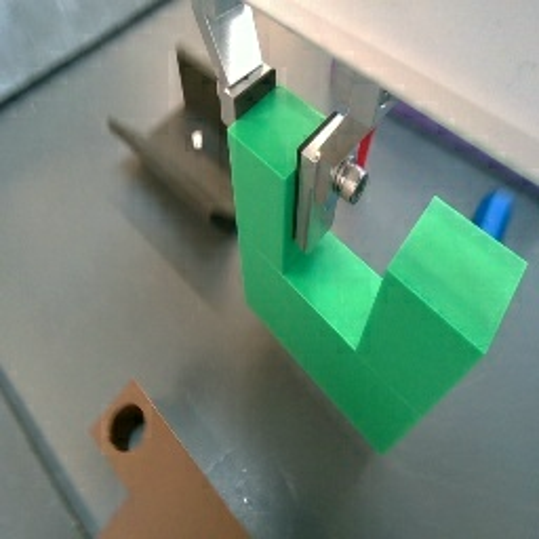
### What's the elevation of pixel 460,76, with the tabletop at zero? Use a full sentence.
Relative to the tabletop, the height of pixel 460,76 is 17.4 cm.

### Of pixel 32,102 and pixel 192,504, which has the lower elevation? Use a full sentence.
Of pixel 32,102 and pixel 192,504, pixel 32,102 is lower.

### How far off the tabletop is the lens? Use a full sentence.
The lens's height over the tabletop is 21.0 cm.

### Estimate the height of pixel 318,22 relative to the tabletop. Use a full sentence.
Pixel 318,22 is 16.9 cm above the tabletop.

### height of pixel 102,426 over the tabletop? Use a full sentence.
Measured up from the tabletop, pixel 102,426 is at 3.0 cm.

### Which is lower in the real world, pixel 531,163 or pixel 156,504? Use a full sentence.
The one that's lower is pixel 156,504.

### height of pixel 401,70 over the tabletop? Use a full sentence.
Relative to the tabletop, the height of pixel 401,70 is 17.0 cm.

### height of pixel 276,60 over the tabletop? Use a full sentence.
Relative to the tabletop, the height of pixel 276,60 is 0.0 cm.

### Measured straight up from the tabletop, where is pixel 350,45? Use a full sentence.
Measured up from the tabletop, pixel 350,45 is at 16.9 cm.

